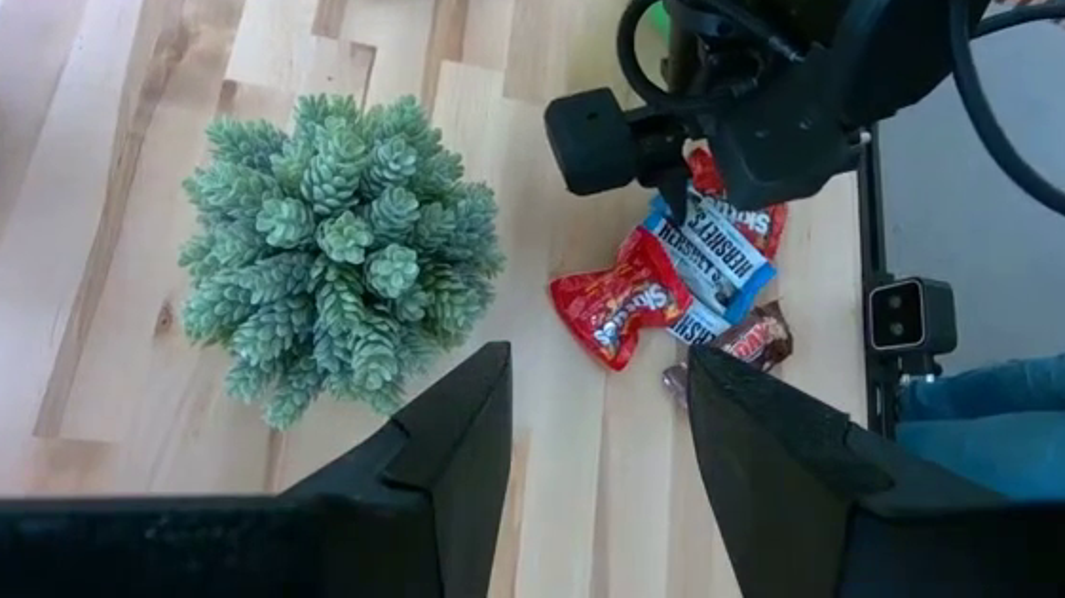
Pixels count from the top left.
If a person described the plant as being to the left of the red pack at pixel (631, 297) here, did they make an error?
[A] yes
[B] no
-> B
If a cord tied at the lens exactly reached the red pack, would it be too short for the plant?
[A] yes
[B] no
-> B
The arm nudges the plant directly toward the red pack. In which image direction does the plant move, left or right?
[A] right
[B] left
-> A
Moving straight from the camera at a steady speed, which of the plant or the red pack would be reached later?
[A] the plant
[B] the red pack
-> B
